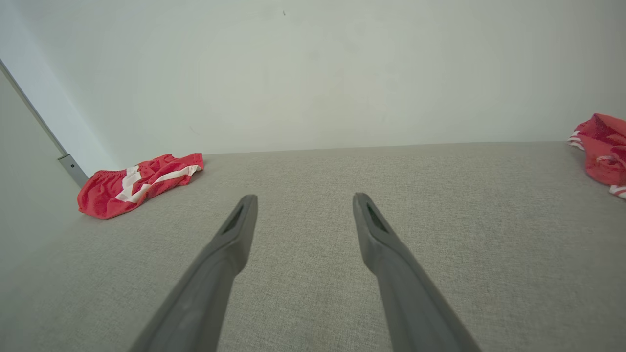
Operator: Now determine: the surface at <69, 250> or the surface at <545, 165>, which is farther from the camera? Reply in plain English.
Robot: The surface at <69, 250> is further away.
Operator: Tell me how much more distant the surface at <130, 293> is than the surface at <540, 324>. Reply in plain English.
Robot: My estimate is 10 centimeters.
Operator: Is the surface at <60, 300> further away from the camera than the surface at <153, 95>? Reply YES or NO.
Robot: NO
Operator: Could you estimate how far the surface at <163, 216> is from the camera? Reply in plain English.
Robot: Maybe 34 centimeters.
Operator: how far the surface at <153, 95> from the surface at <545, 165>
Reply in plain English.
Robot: roughly 93 centimeters
